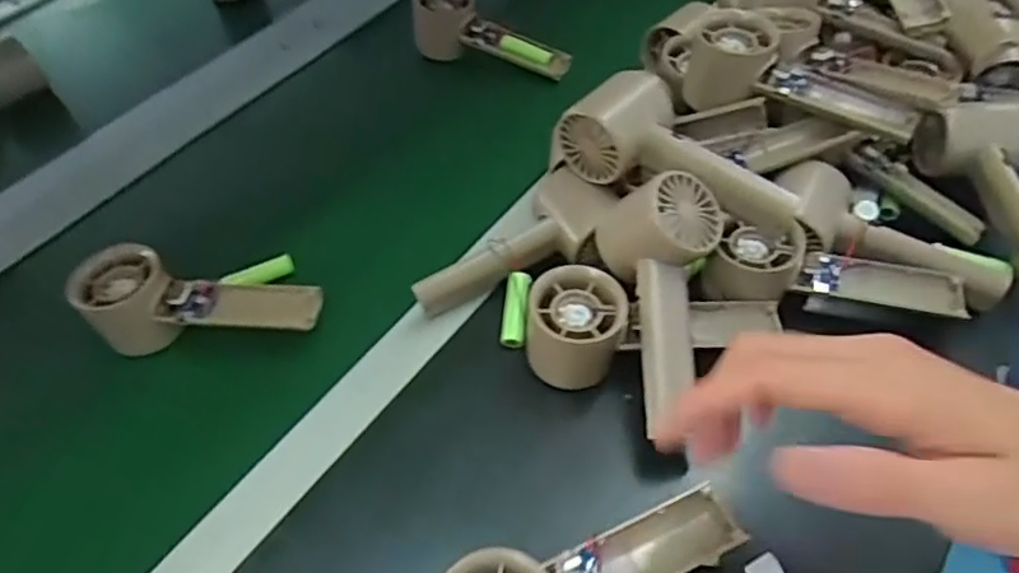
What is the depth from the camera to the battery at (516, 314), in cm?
47.0
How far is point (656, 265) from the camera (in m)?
0.40
